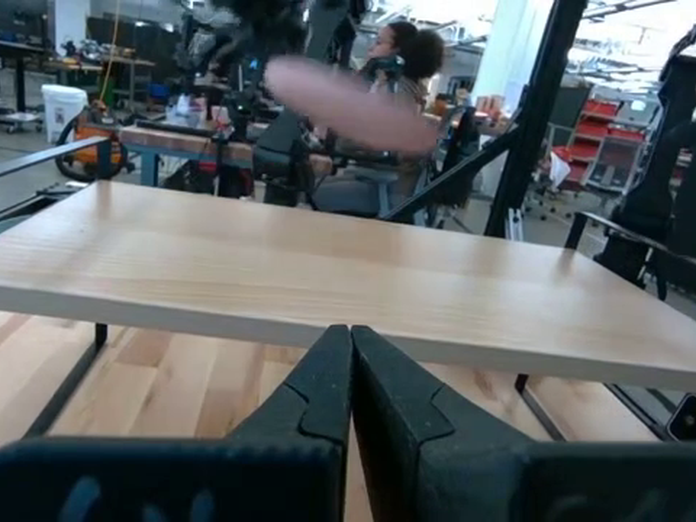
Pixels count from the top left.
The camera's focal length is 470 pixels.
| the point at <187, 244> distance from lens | 0.27 metres |
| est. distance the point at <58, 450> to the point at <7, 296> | 0.20 metres |
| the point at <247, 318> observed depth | 0.20 metres |
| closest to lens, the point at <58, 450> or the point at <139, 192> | The point at <58, 450> |
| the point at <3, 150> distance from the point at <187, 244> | 5.22 metres |
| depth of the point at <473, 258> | 0.35 metres |
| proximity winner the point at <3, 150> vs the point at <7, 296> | The point at <7, 296> |
